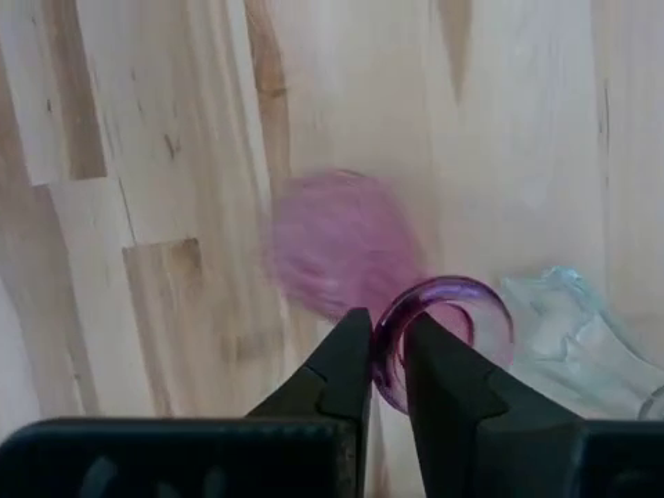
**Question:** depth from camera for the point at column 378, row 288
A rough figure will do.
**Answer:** 248 mm

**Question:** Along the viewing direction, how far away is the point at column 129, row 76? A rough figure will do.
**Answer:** 243 mm

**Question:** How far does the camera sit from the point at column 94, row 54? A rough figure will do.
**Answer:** 242 mm

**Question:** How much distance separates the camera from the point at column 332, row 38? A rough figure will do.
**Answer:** 235 mm

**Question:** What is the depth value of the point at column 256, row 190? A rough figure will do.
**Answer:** 246 mm

